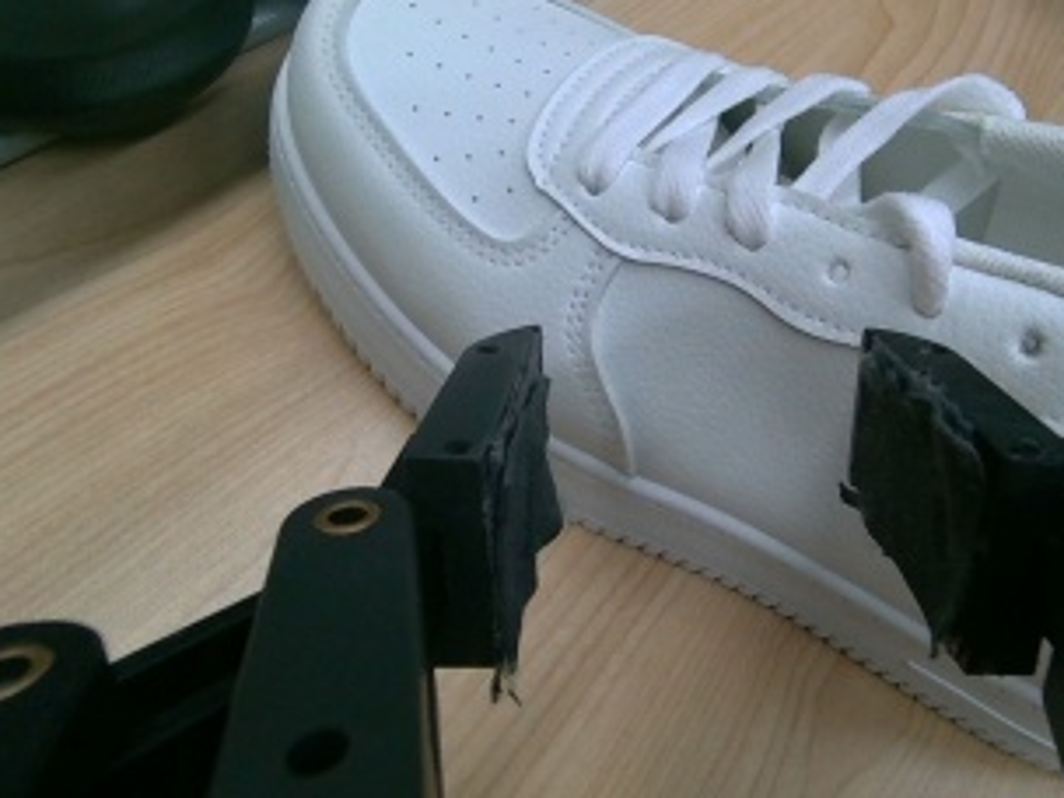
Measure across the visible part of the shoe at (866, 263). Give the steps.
True size ≈ 11.4 cm
Edges: (704, 568), (966, 77)
Size in pixels = √((966 − 704)² + (568 − 77)²) = 557 px
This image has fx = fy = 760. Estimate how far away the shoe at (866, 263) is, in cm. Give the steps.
Depth = focal length × true size ÷ size in pixels = 760 × 11.4 ÷ 557 = 15.6 cm
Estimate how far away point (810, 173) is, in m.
0.14
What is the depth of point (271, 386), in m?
0.18
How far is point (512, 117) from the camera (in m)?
0.16
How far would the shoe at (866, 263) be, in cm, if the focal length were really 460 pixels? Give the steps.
Depth = focal length × true size ÷ size in pixels = 460 × 11.4 ÷ 557 = 9.4 cm
